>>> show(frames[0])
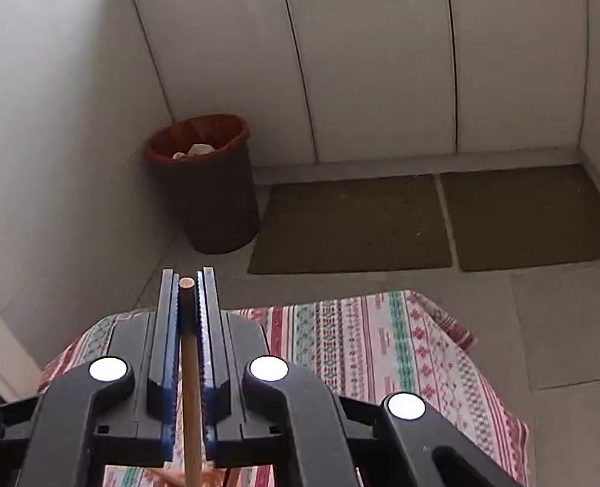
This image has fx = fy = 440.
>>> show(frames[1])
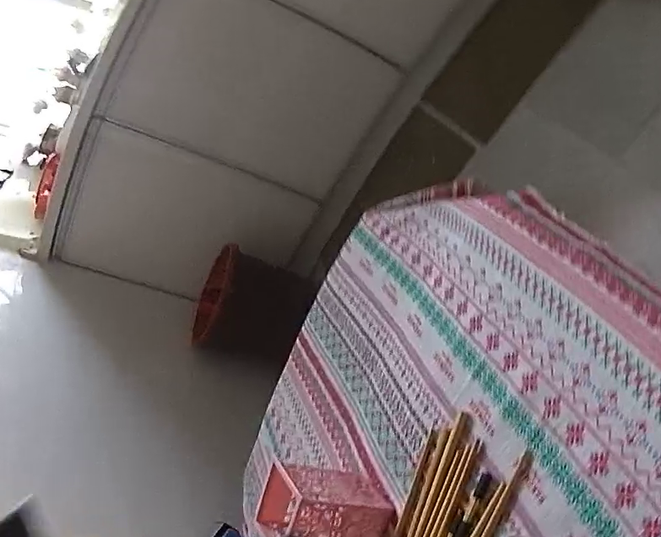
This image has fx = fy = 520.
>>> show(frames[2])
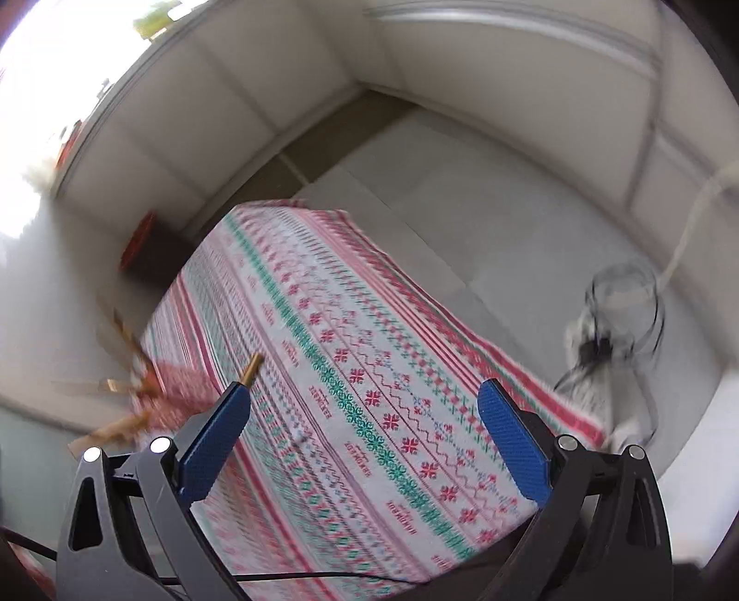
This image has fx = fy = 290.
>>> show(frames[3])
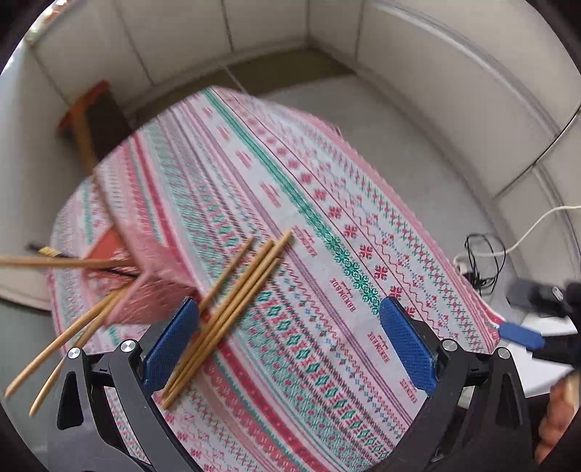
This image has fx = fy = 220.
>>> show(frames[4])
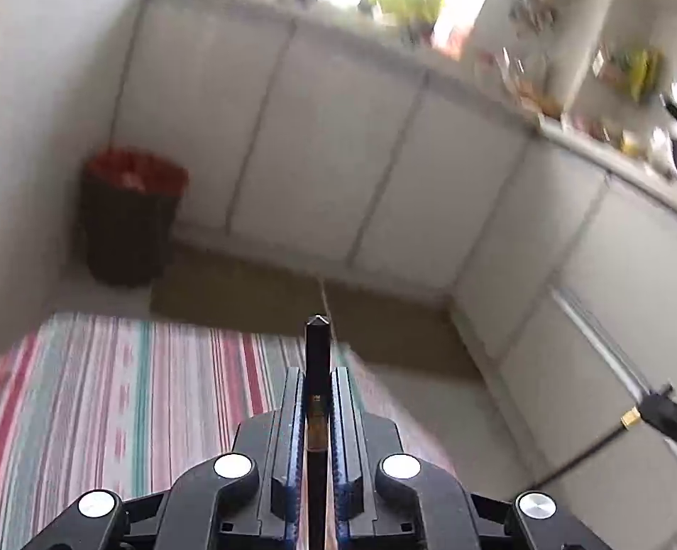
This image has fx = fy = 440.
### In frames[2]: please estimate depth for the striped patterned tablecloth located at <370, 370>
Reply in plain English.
Depth: 26.7 centimetres.

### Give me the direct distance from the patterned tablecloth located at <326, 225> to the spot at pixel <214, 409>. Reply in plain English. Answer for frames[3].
Looks like 24.9 centimetres.

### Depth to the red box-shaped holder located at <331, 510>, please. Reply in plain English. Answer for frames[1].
It's roughly 41.1 centimetres from the lens.

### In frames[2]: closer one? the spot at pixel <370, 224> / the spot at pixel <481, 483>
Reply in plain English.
The spot at pixel <481, 483>.

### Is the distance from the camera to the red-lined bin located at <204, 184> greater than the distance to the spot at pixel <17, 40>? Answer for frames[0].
yes

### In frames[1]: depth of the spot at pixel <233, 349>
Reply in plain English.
The spot at pixel <233, 349> sits about 123.1 centimetres away.

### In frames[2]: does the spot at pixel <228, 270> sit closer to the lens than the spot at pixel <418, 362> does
no

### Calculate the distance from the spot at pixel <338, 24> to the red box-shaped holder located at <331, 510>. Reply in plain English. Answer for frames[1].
Around 104.1 centimetres.

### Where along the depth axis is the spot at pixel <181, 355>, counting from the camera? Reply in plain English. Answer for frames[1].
It's roughly 121.1 centimetres from the lens.

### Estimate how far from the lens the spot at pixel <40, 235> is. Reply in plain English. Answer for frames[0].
It's about 67.7 centimetres away.

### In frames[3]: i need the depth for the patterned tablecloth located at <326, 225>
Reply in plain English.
The camera is 25.2 centimetres from the patterned tablecloth located at <326, 225>.

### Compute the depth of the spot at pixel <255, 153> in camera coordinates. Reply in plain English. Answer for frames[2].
Around 98.0 centimetres.

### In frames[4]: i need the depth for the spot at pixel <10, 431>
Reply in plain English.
Roughly 34.6 centimetres.

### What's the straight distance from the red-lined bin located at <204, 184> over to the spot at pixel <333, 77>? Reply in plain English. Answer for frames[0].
approx 41.5 centimetres

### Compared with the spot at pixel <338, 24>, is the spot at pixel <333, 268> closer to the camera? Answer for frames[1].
yes

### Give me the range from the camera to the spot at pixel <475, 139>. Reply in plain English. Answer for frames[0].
I'd estimate 110.3 centimetres.

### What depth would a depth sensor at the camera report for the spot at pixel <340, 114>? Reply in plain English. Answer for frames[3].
I'd estimate 66.3 centimetres.

